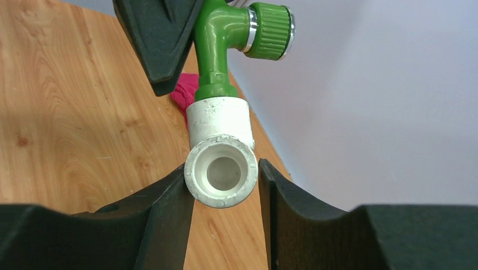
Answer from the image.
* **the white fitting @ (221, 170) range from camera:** 12.6 cm.
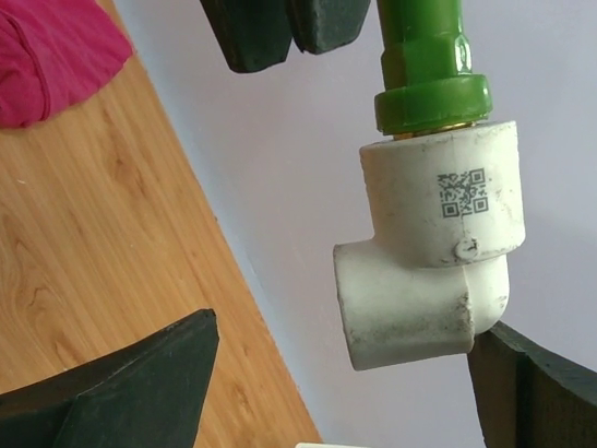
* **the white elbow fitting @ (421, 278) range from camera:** 9.9 cm.
